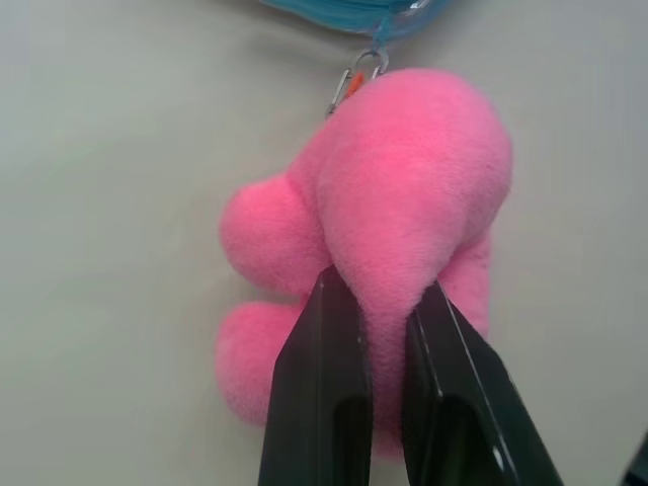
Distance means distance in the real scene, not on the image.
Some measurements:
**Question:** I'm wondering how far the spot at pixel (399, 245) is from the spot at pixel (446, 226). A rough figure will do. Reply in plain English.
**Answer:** roughly 1 cm

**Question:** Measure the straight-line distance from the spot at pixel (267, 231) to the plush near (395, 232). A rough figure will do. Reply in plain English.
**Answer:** It comes to 4 cm.

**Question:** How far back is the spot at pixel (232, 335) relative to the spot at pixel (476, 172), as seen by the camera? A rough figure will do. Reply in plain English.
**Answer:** 2 cm, approximately.

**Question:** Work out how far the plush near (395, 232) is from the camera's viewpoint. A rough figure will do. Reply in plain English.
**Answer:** Estimated at 7 cm.

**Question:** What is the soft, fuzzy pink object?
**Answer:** A plush toy

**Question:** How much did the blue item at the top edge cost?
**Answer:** The photo doesn't show its price, so I can't tell.

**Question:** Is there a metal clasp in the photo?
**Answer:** Yes, there is.

